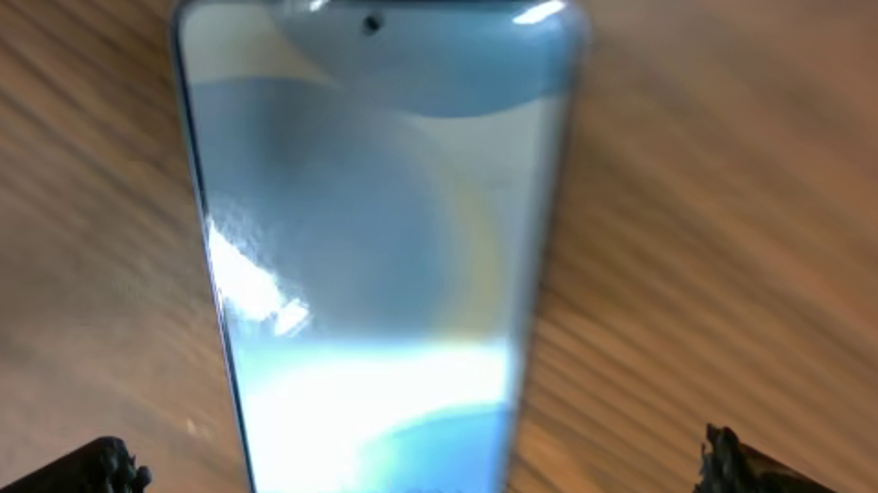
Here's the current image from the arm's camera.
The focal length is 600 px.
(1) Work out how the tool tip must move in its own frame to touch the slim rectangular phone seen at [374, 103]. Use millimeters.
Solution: The fingertips need to go 9 mm left, 48 mm up and 47 mm forward.
